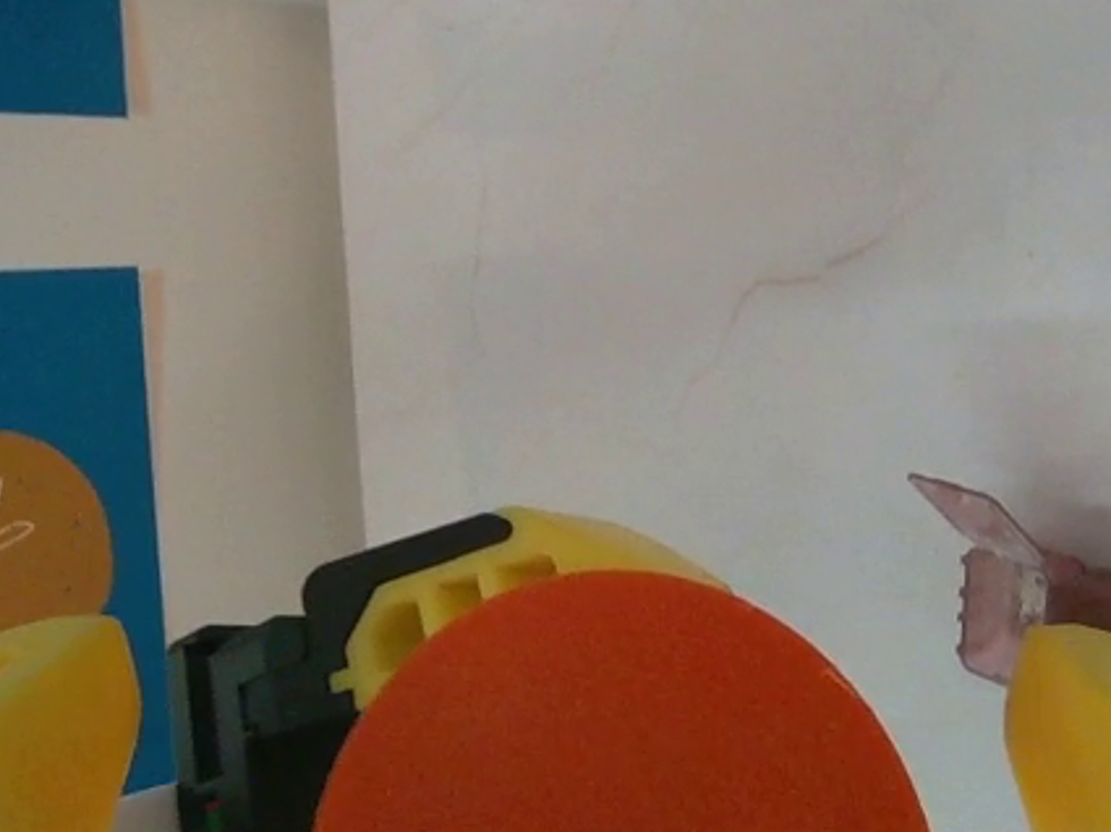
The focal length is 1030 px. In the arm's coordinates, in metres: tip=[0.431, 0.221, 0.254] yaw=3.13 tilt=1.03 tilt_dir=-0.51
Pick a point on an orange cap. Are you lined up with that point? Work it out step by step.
Orange cap: pixel (610, 749)
Where the gripper would land if it went straight down: (571, 670)
Gap right in the image ≈ 0.020 m
Gap up in the image ≈ 0.003 m
Image right, in the arm's axes = (cos(yaw), sin(yaw)) = (cos(3.13), sin(3.13)) = (-1.000, 0.012)
Image up, in the arm's axes = (-sin(yaw), cos(yaw)) = (-0.012, -1.000)
Move = gap right × image right + gap up × image up = 0.020 × (-1.000, 0.012) + 0.003 × (-0.012, -1.000) = (-0.020, -0.003) m
Target = tip + move = (0.431, 0.221) + (-0.020, -0.003) = (0.411, 0.218) m
Distance to move = √((-0.020)² + (-0.003)²) = 0.02022 m
Lined up (within 0.02 m)? 0.02022 ≥ 0.02, so no
